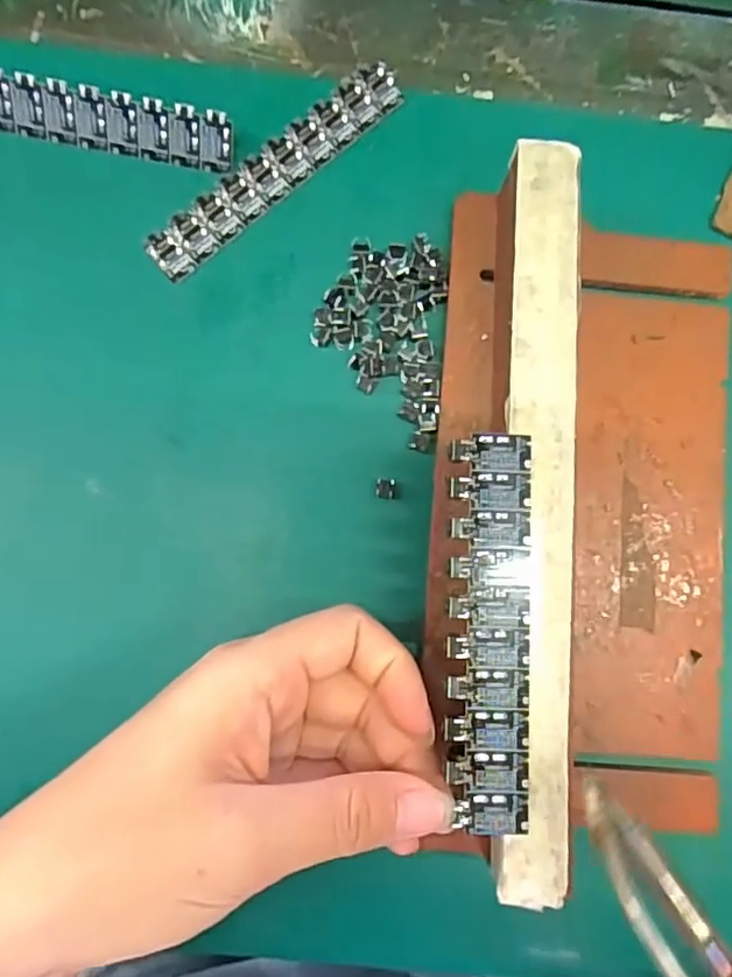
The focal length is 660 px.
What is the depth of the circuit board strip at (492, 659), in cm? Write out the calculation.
Endpoints: (487, 433), (485, 836)
Actual span ~ 11.2 cm
Span in the image = sqrt((487 - 485)**2 + (836 - 433)**2) = 403 px
Distance = focal length * actual span / span in the image = 660 * 11.2 / 403 = 18.3 cm
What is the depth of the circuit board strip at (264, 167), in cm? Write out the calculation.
Endpoints: (156, 266), (395, 75)
Actual span ~ 11.1 cm
Span in the image = sqrt((395 - 156)**2 + (266 - 75)**2) = 306 px
Distance = focal length * actual span / span in the image = 660 * 11.1 / 306 = 23.9 cm
